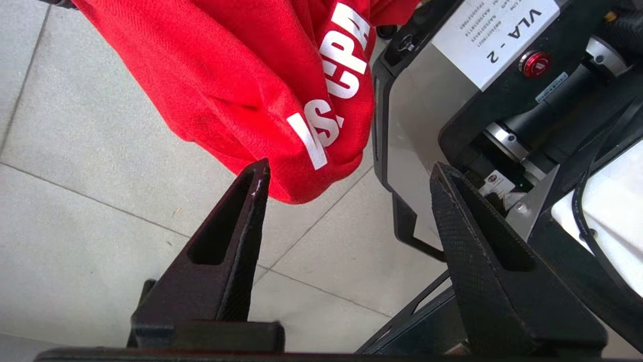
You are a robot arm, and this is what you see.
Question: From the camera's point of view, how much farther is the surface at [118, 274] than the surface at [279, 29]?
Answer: 67.1 cm

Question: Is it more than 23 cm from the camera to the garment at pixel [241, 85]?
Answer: nope

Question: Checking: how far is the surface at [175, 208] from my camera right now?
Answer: 71.4 cm

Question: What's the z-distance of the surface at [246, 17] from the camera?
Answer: 14.0 cm

